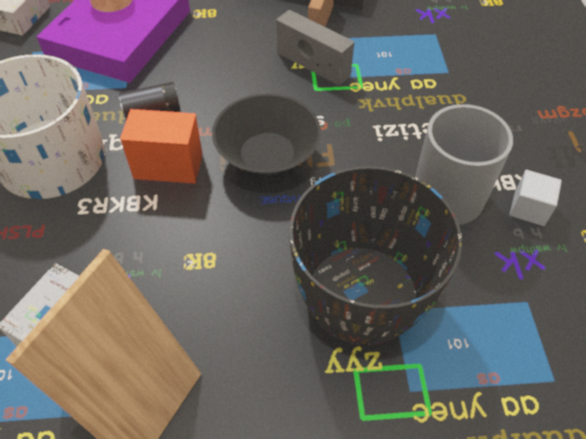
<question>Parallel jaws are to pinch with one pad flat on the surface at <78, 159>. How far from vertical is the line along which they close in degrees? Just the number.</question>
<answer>89</answer>
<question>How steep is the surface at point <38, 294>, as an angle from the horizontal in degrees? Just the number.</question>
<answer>0</answer>
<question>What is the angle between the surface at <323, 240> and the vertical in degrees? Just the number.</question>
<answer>14</answer>
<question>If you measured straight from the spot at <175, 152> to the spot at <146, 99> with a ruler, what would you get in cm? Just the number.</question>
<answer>10.4</answer>
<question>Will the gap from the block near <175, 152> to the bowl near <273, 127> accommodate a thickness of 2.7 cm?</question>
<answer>no</answer>
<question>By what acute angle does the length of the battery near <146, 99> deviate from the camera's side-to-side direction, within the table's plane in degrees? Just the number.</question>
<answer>19</answer>
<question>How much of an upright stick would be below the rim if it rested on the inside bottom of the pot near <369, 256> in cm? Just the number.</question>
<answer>9.9</answer>
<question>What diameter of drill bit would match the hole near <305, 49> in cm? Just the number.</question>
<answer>2.4</answer>
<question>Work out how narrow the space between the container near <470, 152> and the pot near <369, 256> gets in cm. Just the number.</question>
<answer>4.5</answer>
